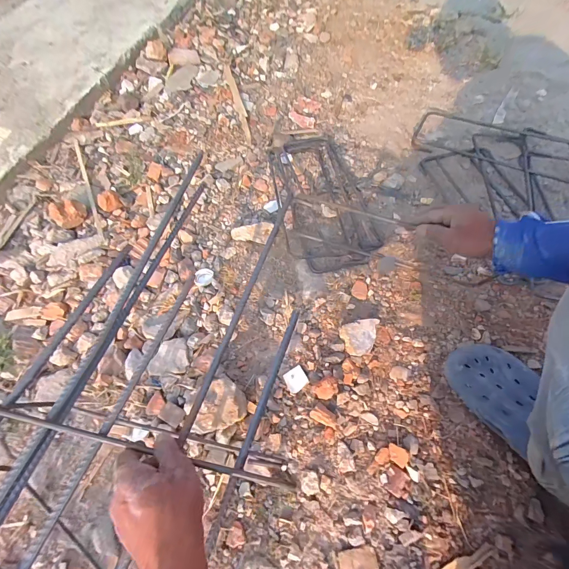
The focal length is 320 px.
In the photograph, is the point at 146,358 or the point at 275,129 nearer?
the point at 146,358

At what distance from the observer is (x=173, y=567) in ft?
0.77

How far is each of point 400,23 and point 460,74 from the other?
0.35m

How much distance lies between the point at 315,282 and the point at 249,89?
0.63m

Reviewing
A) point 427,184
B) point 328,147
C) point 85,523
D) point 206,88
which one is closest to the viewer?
point 85,523

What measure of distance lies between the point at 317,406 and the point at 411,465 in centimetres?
15.9

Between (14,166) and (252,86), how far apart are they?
2.057 ft

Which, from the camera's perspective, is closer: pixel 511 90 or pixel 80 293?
pixel 80 293

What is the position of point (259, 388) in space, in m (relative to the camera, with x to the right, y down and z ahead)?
(-0.041, 0.174, 0.529)

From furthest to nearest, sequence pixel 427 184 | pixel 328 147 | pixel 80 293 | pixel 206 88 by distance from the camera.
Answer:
pixel 206 88 > pixel 328 147 > pixel 427 184 > pixel 80 293

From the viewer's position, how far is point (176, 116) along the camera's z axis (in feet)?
2.77

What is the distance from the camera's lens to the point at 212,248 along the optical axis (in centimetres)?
68.1

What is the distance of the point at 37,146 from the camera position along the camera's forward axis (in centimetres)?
76.5

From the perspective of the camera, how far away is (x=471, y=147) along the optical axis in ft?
2.46

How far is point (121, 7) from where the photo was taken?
3.313 feet

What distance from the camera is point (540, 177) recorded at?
0.68 meters

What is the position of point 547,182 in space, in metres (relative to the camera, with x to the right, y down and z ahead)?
(0.568, -0.221, 0.680)

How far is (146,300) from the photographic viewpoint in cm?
63.0

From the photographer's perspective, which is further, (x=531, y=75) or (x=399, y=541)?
(x=531, y=75)

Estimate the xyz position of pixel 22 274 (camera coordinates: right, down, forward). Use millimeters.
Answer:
(-541, -21, 651)

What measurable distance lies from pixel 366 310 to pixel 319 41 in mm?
918

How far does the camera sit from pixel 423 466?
0.47m

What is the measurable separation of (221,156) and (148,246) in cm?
29.2
